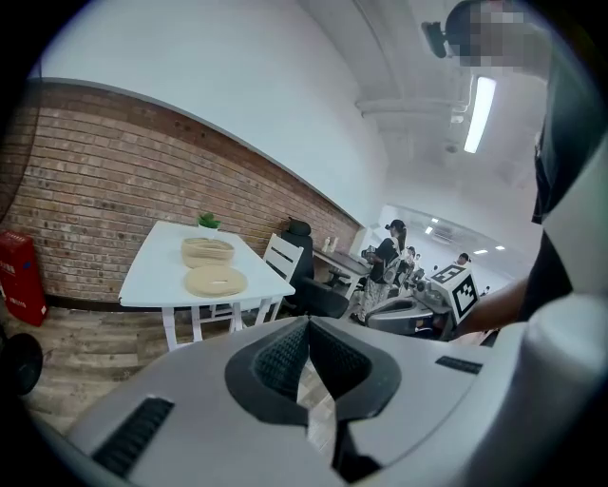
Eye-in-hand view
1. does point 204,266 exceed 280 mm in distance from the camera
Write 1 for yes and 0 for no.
1
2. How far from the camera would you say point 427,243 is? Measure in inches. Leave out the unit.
152.3
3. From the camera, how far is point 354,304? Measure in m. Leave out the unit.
2.440
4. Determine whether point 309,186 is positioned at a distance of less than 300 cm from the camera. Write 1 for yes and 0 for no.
1
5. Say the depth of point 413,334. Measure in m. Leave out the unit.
0.187
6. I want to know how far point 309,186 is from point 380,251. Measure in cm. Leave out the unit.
111.9
